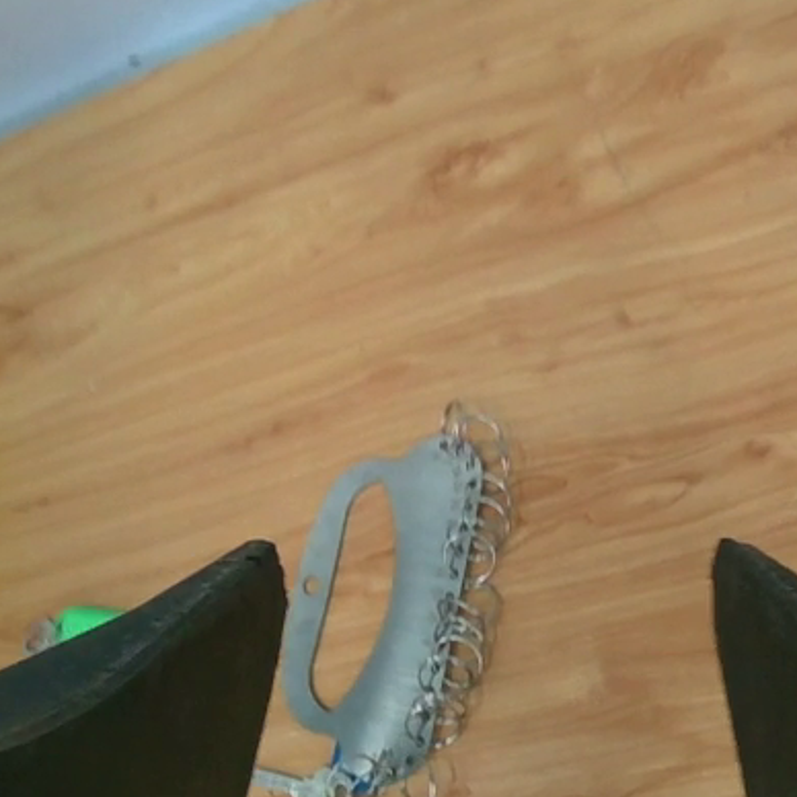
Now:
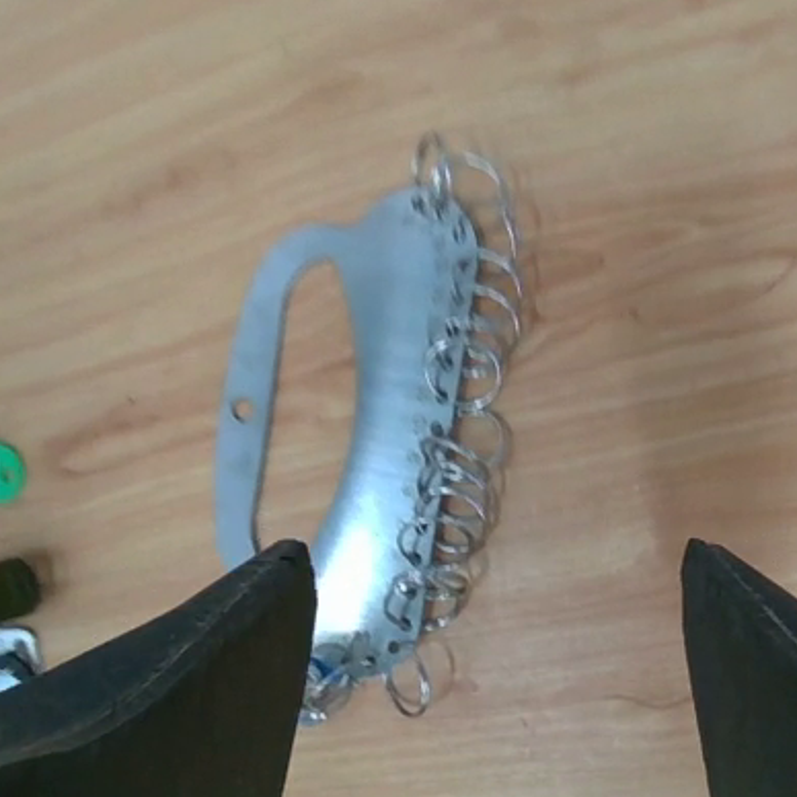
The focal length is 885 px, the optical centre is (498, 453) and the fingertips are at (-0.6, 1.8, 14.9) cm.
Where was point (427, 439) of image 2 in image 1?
[442, 602]
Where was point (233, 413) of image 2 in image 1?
[303, 589]
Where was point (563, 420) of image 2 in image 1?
[538, 590]
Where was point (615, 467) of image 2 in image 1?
[574, 623]
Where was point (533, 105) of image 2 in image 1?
[521, 385]
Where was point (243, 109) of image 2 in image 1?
[329, 384]
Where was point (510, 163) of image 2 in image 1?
[506, 420]
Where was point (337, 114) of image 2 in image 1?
[393, 388]
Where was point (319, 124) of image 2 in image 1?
[380, 394]
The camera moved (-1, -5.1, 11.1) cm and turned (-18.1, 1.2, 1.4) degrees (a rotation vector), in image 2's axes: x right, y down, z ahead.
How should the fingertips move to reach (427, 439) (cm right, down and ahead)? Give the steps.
Match in image 1: (442, 602)
Lens distortion: small
Without the rotation = (442, 602) rotated by (18.1, -1.2, -1.4) degrees = (424, 322)
Disparity in y = 322 − 439 = -117 px
Pixels from centre = 322 − 453 = -131 px
Depth = (focal length × move down − pixels from centre × move ahead) ÷ disparity = (885 × (-5.1) − (-131) × 11.1) ÷ (-117) = (-4513.5 − (-1454.1)) ÷ (-117) = -3059.4 ÷ (-117) = 26.1 cm
Right of the camera = (x − centre x) × depth ÷ focal length = (427 − 498) × 26.1 ÷ 885 = -2.1 cm
Down from the camera = (y − centre y) × depth ÷ focal length = (439 − 453) × 26.1 ÷ 885 = -0.4 cm
Offset = (right, down, depth) − fingertips = (-2.1, -0.4, 26.1) − (-0.6, 1.8, 14.9) = (-1.5, -2.2, 11.2) cm
Between the fingers? no
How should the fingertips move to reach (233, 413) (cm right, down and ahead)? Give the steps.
Match in image 1: (303, 589)
Lens distortion: small
Without the rotation = (303, 589) rotated by (18.1, -1.2, -1.4) degrees = (283, 312)
Disparity in y = 312 − 413 = -101 px
Pixels from centre = 312 − 453 = -141 px
Depth = (focal length × move down − pixels from centre × move ahead) ÷ disparity = (885 × (-5.1) − (-141) × 11.1) ÷ (-101) = (-4513.5 − (-1565.1)) ÷ (-101) = -2948.4 ÷ (-101) = 29.2 cm
Right of the camera = (x − centre x) × depth ÷ focal length = (233 − 498) × 29.2 ÷ 885 = -8.7 cm
Down from the camera = (y − centre y) × depth ÷ focal length = (413 − 453) × 29.2 ÷ 885 = -1.3 cm
Offset = (right, down, depth) − fingertips = (-8.7, -1.3, 29.2) − (-0.6, 1.8, 14.9) = (-8.1, -3.1, 14.3) cm
Between the fingers? no
